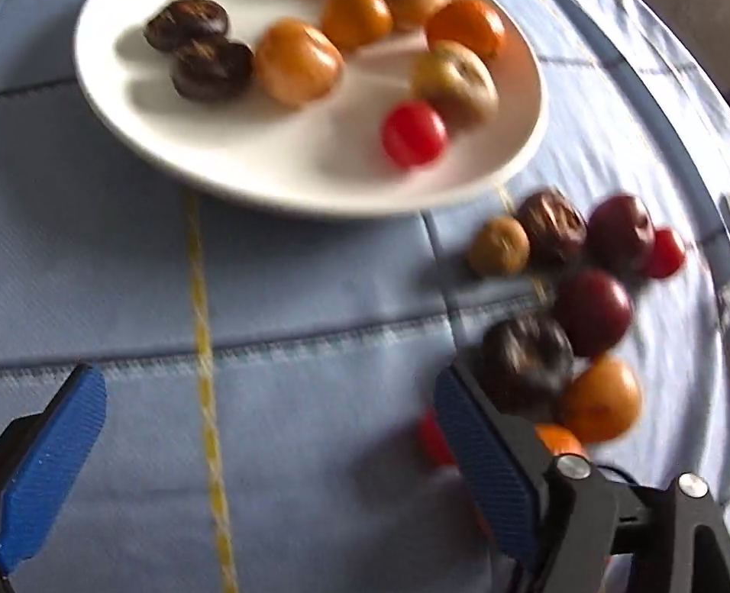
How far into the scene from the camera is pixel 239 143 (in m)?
0.198

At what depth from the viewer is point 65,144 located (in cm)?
18.9

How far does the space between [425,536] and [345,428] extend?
5.5 centimetres

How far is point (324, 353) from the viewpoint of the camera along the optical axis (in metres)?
0.185

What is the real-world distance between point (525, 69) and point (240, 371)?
0.221 m

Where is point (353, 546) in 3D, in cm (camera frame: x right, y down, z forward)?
(0.0, 9.4, 16.0)

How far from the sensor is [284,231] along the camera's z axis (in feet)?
0.657

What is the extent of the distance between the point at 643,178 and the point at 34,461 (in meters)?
0.347

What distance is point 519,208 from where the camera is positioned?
0.219 metres

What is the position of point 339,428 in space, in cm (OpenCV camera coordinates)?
(-0.8, 5.1, 17.5)

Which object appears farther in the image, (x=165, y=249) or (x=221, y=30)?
(x=221, y=30)

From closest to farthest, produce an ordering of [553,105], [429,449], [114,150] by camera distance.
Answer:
[429,449]
[114,150]
[553,105]

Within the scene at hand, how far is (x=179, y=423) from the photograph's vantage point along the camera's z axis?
0.528ft

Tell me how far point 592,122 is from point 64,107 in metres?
0.333

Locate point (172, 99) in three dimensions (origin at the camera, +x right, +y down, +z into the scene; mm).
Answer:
(-91, -95, 198)

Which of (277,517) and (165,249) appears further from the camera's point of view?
(165,249)

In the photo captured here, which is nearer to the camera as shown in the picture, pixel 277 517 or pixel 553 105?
pixel 277 517

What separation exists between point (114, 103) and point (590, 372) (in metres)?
0.239

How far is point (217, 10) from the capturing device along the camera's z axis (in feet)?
0.678

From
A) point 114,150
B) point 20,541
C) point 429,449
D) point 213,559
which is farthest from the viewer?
point 114,150

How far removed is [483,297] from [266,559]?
142 millimetres

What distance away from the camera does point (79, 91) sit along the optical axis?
203 mm

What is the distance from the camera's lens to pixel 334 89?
22.4 centimetres
